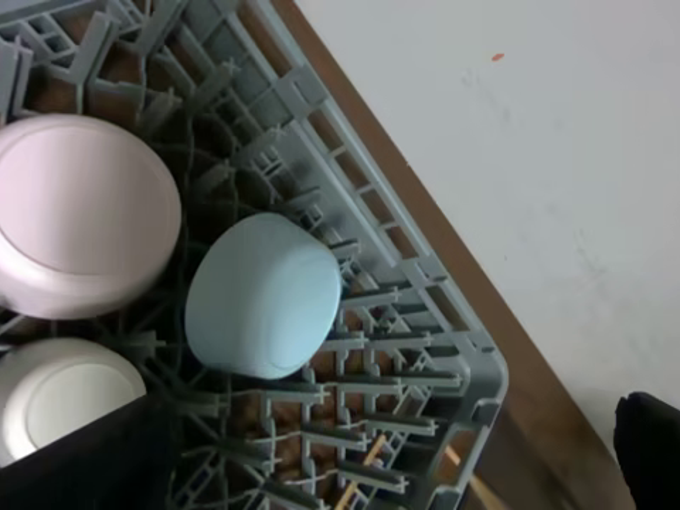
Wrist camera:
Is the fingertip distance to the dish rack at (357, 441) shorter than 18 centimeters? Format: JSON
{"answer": false}
